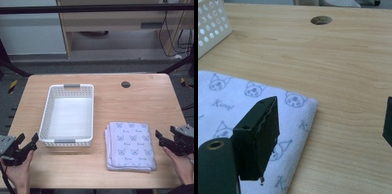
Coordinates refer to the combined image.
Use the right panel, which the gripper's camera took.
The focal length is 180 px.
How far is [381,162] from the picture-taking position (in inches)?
6.21

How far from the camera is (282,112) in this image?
187 millimetres

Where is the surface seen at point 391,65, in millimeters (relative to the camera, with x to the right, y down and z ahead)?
(147, -48, 251)

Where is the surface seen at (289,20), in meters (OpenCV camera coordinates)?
(-0.013, -0.180, 0.417)

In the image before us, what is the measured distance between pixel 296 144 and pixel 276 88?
0.074m

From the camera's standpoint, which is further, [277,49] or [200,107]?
[277,49]

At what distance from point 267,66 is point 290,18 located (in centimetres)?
19.5

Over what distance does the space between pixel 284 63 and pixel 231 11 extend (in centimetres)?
32.1

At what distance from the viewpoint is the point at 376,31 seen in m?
0.331

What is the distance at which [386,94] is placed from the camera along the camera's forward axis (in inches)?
8.46

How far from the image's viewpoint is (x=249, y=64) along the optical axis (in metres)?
0.307

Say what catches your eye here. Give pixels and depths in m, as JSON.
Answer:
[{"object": "towel", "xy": [209, 109], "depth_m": 0.207}]

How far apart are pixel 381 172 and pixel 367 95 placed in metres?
0.098

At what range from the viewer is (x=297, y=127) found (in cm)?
17.5

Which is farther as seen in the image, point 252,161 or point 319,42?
point 319,42

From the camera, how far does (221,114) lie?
19.9 cm

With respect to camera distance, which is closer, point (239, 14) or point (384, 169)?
point (384, 169)

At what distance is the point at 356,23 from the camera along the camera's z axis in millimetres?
366
